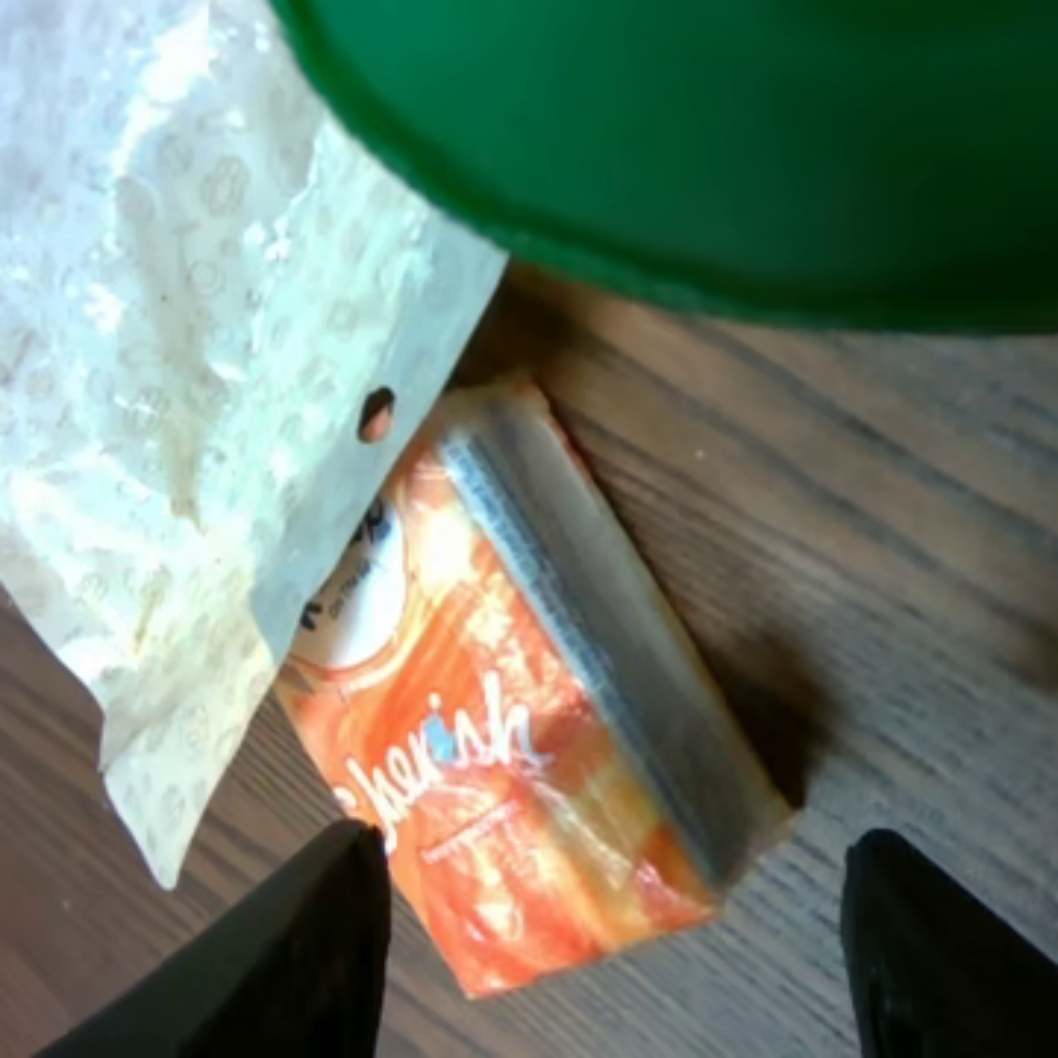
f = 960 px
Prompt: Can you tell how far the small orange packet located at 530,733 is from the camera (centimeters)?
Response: 11.7

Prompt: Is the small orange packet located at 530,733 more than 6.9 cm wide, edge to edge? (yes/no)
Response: no

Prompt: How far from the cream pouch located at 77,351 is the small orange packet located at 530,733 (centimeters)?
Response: 9.6

